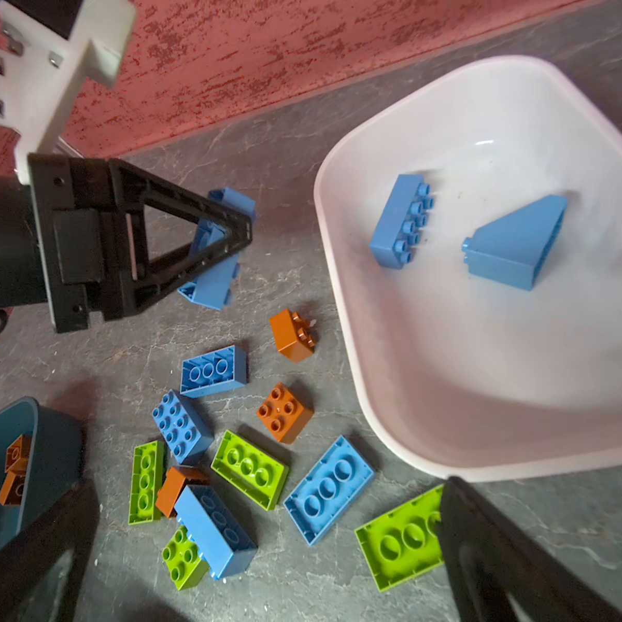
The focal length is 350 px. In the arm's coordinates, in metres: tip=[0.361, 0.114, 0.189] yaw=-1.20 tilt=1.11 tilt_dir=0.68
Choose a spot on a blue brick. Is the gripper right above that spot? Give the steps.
Blue brick: at (339, 476)
Going straight down, the gripper lands at: (401, 517)
Offset right in the image ≈ -0.036 m
Offset up in the image ≈ 0.025 m
Image right, in the arm's axes = (cos(yaw), sin(yaw)) = (cos(-1.20), sin(-1.20)) = (0.362, -0.932)
Image up, in the arm's axes = (-sin(yaw), cos(yaw)) = (0.932, 0.362)
Move = offset right × image right + offset up × image up = -0.036 × (0.362, -0.932) + 0.025 × (0.932, 0.362) = (0.010, 0.043) m
Target = tip + move = (0.361, 0.114) + (0.010, 0.043) = (0.371, 0.157) m
Length of the move = √(0.010² + 0.043²) = 0.044 m
Lined up (within 0.02 m)? 0.044 ≥ 0.02, so no
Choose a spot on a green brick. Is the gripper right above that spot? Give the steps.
Green brick: at (398, 538)
Going straight down, the gripper lands at: (401, 517)
Offset right in the image ≈ -0.004 m
Offset up in the image ≈ -0.010 m
Image right, in the arm's axes = (cos(yaw), sin(yaw)) = (cos(-1.20), sin(-1.20)) = (0.362, -0.932)
Image up, in the arm's axes = (-sin(yaw), cos(yaw)) = (0.932, 0.362)
Move = offset right × image right + offset up × image up = -0.004 × (0.362, -0.932) + (-0.010) × (0.932, 0.362) = (-0.011, 0.000) m
Target = tip + move = (0.361, 0.114) + (-0.011, 0.000) = (0.350, 0.114) m
Length of the move = √((-0.011)² + 0.000²) = 0.011 m
Lined up (within 0.02 m)? 0.011 < 0.02, so yes
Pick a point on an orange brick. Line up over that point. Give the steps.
Orange brick: at (284, 415)
Going straight down, the gripper lands at: (401, 517)
Offset right in the image ≈ -0.072 m
Offset up in the image ≈ 0.067 m
Image right, in the arm's axes = (cos(yaw), sin(yaw)) = (cos(-1.20), sin(-1.20)) = (0.362, -0.932)
Image up, in the arm's axes = (-sin(yaw), cos(yaw)) = (0.932, 0.362)
Move = offset right × image right + offset up × image up = -0.072 × (0.362, -0.932) + 0.067 × (0.932, 0.362) = (0.036, 0.091) m
Target = tip + move = (0.361, 0.114) + (0.036, 0.091) = (0.397, 0.205) m
Length of the move = √(0.036² + 0.091²) = 0.098 m
Lined up before the move (within 0.02 m)? 0.098 ≥ 0.02, so no
